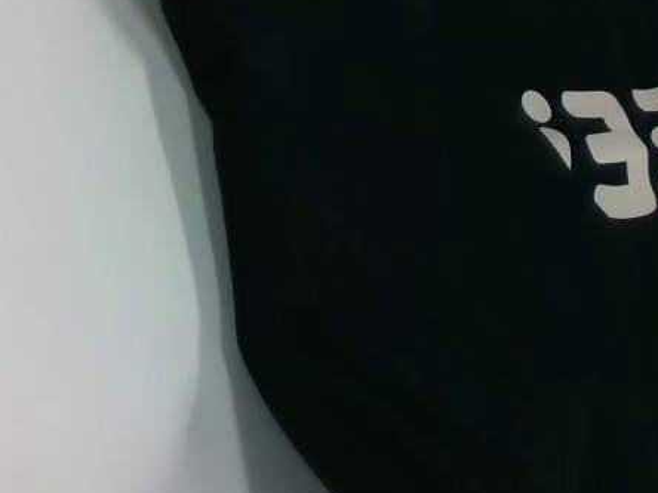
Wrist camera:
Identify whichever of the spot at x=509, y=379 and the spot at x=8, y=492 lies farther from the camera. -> The spot at x=509, y=379 is more distant.
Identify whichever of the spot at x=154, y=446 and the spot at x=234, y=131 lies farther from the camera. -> The spot at x=234, y=131 is more distant.
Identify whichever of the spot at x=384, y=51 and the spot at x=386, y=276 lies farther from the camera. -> The spot at x=384, y=51 is more distant.
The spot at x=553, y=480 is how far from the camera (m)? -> The depth is 0.262 metres.
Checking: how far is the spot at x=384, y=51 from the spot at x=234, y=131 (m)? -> 0.070 metres
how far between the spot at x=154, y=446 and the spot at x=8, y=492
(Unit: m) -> It's about 0.034 metres.
